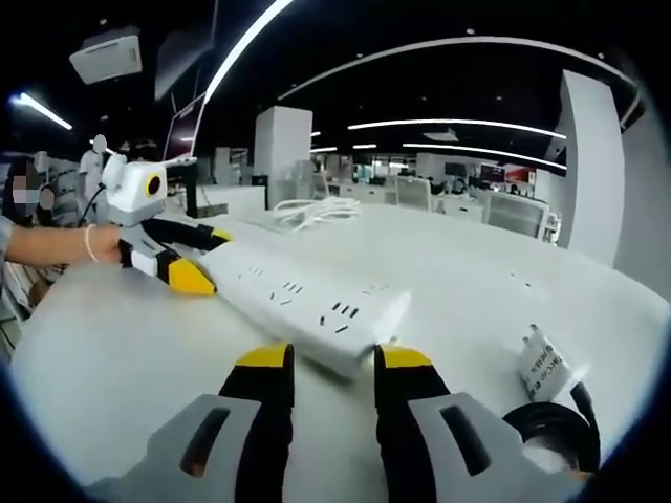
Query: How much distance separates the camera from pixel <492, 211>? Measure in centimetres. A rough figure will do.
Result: Around 110 cm.
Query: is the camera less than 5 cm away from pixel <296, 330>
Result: no
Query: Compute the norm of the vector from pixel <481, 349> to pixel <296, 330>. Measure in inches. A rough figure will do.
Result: About 6 in, straight-line.
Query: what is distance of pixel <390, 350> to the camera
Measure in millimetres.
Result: Roughly 97 mm from the viewpoint.
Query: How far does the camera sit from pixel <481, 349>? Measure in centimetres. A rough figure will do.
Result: The camera is 13 cm from pixel <481, 349>.
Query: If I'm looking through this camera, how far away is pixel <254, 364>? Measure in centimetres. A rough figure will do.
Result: Roughly 8 cm.
